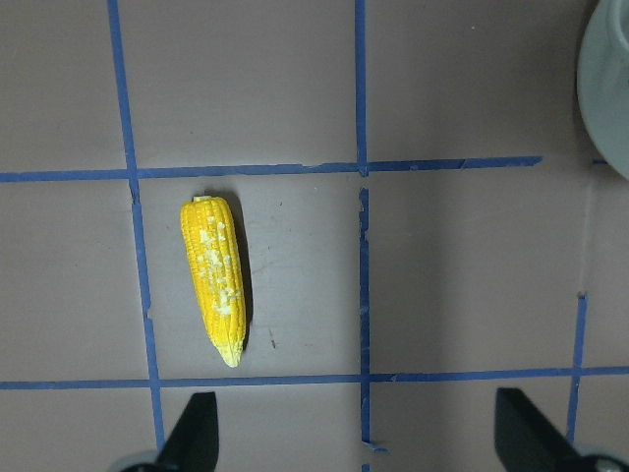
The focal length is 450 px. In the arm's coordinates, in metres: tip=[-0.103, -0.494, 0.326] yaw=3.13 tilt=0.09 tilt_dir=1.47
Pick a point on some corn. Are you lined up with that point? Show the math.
Corn: pixel (208, 231)
Spot straight below the gripper: (331, 230)
Offset right in the picture ≈ -0.122 m
Offset up in the picture ≈ 0.007 m
Picture right, in the arm's axes = (cos(yaw), sin(yaw)) = (cos(3.13), sin(3.13)) = (-1.000, 0.012)
Picture up, in the arm's axes = (-sin(yaw), cos(yaw)) = (-0.012, -1.000)
Move = offset right · picture right + offset up · picture up = -0.122 · (-1.000, 0.012) + 0.007 · (-0.012, -1.000) = (0.122, -0.008) m
Target = tip + move = (-0.103, -0.494) + (0.122, -0.008) = (0.019, -0.502) m
Length of the move = √(0.122² + (-0.008)²) = 0.122 m
Lined up (within 0.02 m)? 0.122 ≥ 0.02, so no
